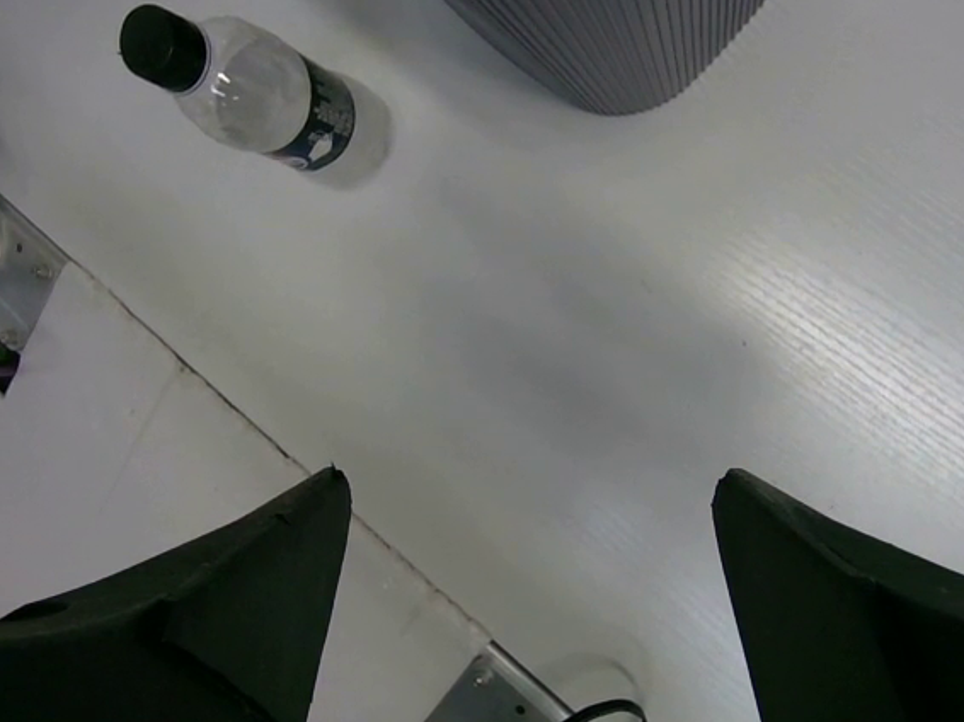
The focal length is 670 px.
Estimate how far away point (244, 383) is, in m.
0.46
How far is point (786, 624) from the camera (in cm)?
10.7
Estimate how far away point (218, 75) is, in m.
0.29
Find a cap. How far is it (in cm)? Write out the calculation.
Location: (162, 46)
Endpoints: (148, 81), (178, 16)
Apparent size = sqrt((178 - 148)^2 + (81 - 16)^2) = 72 px
True size: about 2.9 cm
Distance from the camera = focal length * true size / apparent size = 670 * 2.9 / 72 = 27.0 cm
